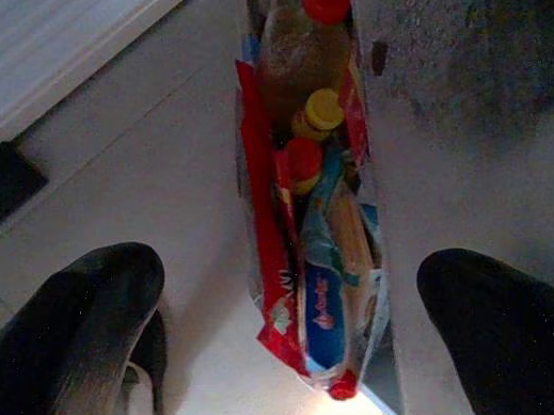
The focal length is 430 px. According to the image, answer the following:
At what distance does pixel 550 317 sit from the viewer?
0.07 m

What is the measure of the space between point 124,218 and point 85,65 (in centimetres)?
22.5

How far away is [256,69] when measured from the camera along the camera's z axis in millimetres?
372

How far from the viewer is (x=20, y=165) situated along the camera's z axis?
1.865 feet

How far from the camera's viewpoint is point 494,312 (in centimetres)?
7.7

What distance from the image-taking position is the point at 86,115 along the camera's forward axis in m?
0.62

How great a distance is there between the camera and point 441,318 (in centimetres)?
9.6

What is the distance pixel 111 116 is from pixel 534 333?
64.7cm

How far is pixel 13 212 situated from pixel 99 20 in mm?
299

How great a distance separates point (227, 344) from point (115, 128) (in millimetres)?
371

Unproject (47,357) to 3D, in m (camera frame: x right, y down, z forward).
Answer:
(-0.032, 0.021, 0.058)

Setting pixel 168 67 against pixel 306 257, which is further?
pixel 168 67

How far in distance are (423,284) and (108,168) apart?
0.61 meters

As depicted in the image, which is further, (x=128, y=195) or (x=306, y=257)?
(x=128, y=195)

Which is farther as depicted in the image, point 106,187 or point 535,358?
point 106,187

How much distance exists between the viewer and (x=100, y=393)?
7.0 cm

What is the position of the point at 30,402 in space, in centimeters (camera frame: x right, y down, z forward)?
(-3.2, 2.5, 5.3)

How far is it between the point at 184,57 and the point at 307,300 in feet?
1.55

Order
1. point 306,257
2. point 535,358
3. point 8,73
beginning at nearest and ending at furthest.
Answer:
point 535,358
point 306,257
point 8,73

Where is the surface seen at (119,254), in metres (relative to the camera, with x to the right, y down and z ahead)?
(-0.033, 0.010, 0.088)

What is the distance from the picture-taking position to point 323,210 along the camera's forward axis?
13.82 inches

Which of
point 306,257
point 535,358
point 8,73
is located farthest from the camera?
point 8,73

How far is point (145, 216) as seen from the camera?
2.137ft
